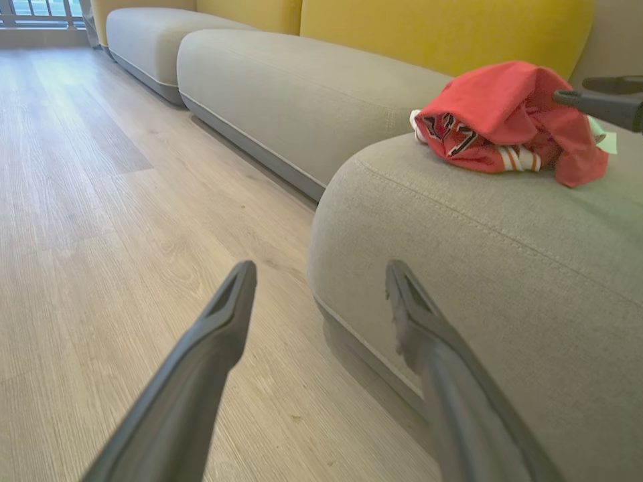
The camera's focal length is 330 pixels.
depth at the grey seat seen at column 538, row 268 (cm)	27
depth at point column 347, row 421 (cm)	48
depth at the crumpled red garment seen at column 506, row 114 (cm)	30
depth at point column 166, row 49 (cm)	138
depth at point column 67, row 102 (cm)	145
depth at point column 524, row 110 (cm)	31
